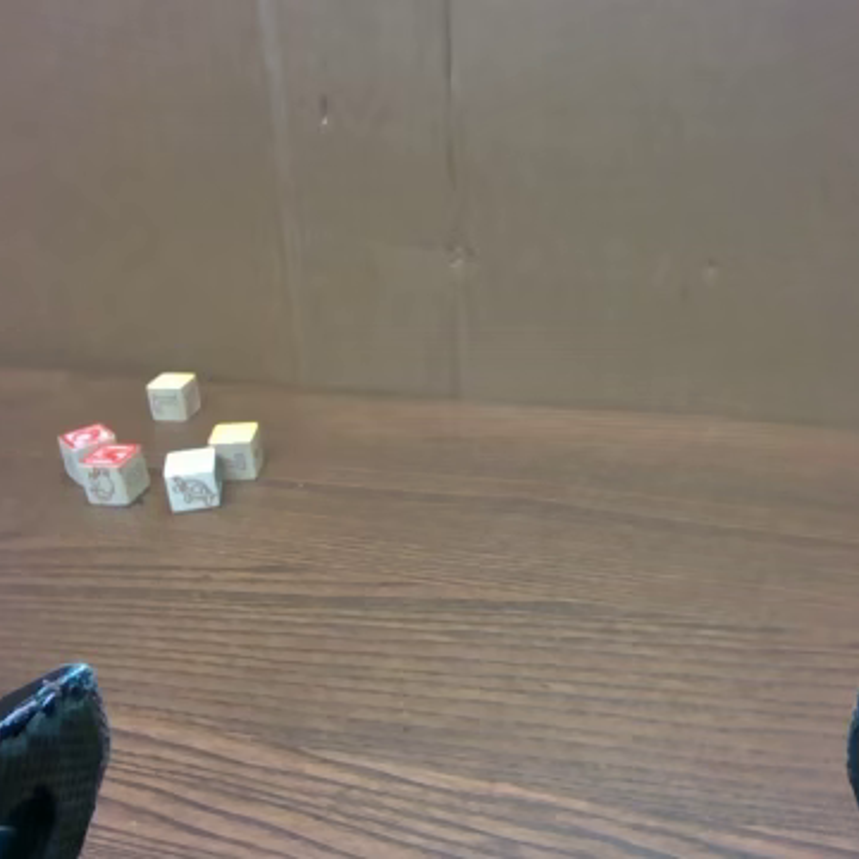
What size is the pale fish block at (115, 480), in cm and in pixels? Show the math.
Physical span ≈ 3.9 cm
Opposite edges: (115, 445), (115, 504)
Span in pixels = 504 − 445 = 59 px
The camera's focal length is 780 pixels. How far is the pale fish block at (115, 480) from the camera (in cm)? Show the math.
Depth = focal length × physical span / span in pixels = 780 × 3.9 / 59 = 51.6 cm
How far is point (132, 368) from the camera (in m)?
0.738
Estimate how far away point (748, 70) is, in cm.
50.4
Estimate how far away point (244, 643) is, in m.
0.384
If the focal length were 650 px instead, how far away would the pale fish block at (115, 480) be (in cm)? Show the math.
Depth = focal length × physical span / span in pixels = 650 × 3.9 / 59 = 43.0 cm
